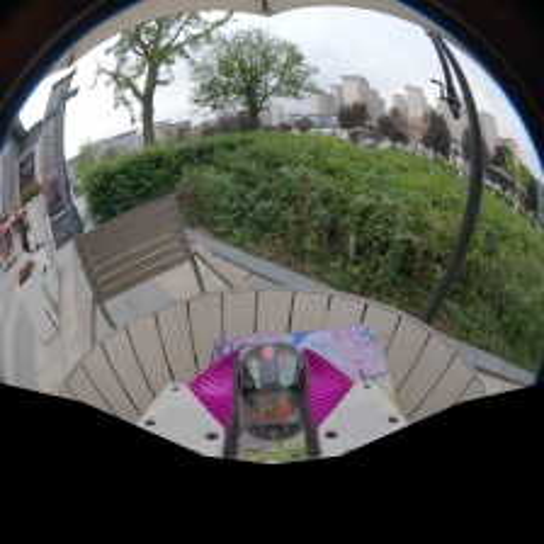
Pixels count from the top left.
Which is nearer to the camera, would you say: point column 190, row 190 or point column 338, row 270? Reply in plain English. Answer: Point column 338, row 270 is the nearer one.
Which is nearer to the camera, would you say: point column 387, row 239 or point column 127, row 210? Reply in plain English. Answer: Point column 387, row 239 is the nearer one.
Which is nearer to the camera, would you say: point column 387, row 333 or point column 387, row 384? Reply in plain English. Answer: Point column 387, row 384 is the nearer one.
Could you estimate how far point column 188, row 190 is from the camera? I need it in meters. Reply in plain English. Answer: Estimated at 2.43 m.
